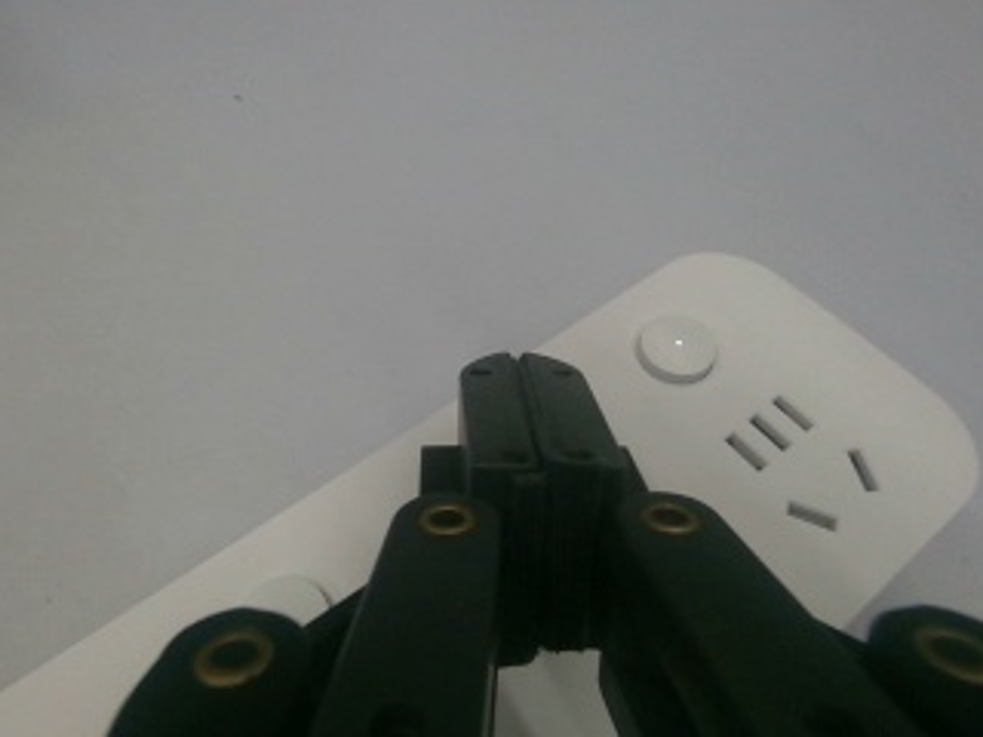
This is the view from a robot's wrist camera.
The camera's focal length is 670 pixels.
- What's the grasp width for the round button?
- Approximately 1.4 cm.
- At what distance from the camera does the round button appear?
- Approximately 12.5 cm.
